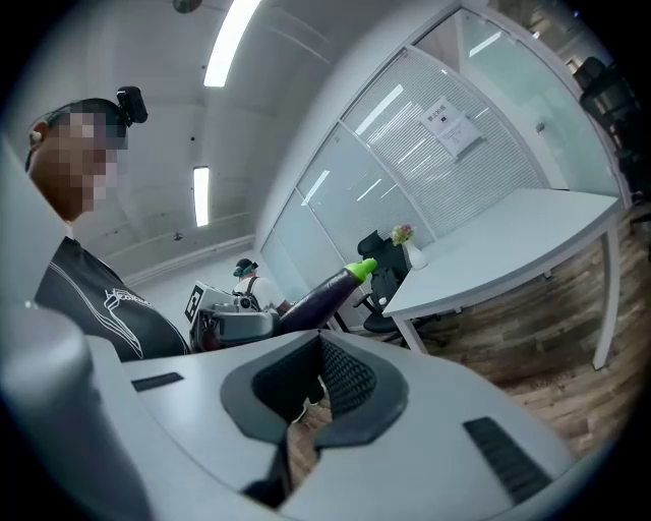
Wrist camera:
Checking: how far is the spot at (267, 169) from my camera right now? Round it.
2.5 m

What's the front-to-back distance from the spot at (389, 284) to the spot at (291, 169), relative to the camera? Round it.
0.8 m

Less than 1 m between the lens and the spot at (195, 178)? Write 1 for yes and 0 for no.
0

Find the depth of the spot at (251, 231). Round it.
3.7 m

